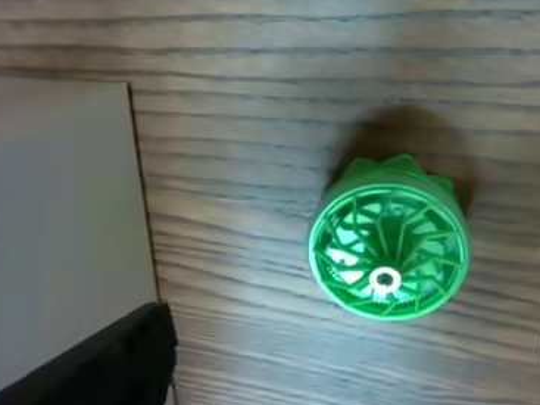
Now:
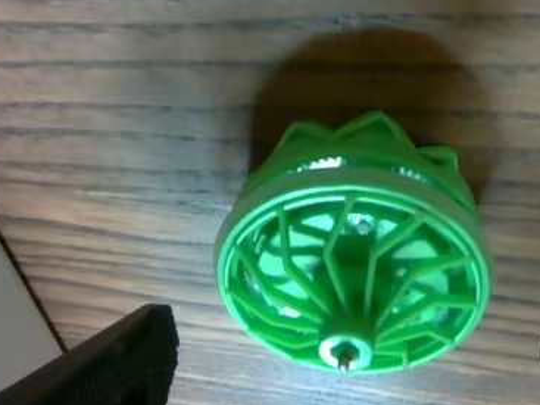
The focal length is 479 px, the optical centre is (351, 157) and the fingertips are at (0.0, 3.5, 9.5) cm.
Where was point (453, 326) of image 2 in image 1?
[446, 282]
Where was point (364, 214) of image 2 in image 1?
[398, 204]
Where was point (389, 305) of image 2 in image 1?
[409, 256]
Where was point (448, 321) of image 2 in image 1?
[443, 279]
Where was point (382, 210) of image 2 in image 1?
[408, 201]
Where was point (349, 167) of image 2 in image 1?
[391, 176]
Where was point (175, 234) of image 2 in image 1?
[268, 232]
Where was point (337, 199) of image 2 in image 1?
[386, 191]
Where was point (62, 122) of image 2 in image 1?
[212, 151]
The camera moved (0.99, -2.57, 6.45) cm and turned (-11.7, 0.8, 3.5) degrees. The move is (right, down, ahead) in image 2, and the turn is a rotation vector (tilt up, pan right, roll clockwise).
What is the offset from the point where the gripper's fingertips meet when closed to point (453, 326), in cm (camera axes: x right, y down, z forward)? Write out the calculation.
Same point in image 1: (446, 282)
Lens distortion: small
With the camera's turn undone = (446, 282) rotated by (11.7, -0.8, -3.5) degrees = (441, 176)
Parallax in y = 176 - 326 = -150 px
Pixels from centre = 176 - 157 = 19 px
Depth = (focal length × move down - pixels from centre × move ahead) / parallax = (479 × (-2.57) - 19 × 6.45) / (-150) = (-1231.03 - 122.55) / (-150) = -1353.58 / (-150) = 9.0 cm
Right of the camera = (x - centre x) × depth / focal length = (453 - 351) × 9.0 / 479 = 1.9 cm
Down from the camera = (y - centre y) × depth / focal length = (326 - 157) × 9.0 / 479 = 3.2 cm
From the fingertips = (right, down, depth) - fingertips = (1.9, 3.2, 9.0) - (0.0, 3.5, 9.5) = (1.9, -0.3, -0.5) cm
Between the fingers? yes
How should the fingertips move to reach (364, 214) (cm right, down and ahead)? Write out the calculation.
Same point in image 1: (398, 204)
Lens distortion: small
With the camera's turn undone = (398, 204) rotated by (11.7, -0.8, -3.5) degrees = (391, 103)
Parallax in y = 103 - 214 = -111 px
Pixels from centre = 103 - 157 = -54 px
Depth = (focal length × move down - pixels from centre × move ahead) / parallax = (479 × (-2.57) - (-54) × 6.45) / (-111) = (-1231.03 - (-348.3)) / (-111) = -882.73 / (-111) = 8.0 cm
Right of the camera = (x - centre x) × depth / focal length = (364 - 351) × 8.0 / 479 = 0.2 cm
Down from the camera = (y - centre y) × depth / focal length = (214 - 157) × 8.0 / 479 = 1.0 cm
From the fingertips = (right, down, depth) - fingertips = (0.2, 1.0, 8.0) - (0.0, 3.5, 9.5) = (0.2, -2.5, -1.5) cm
Between the fingers? no
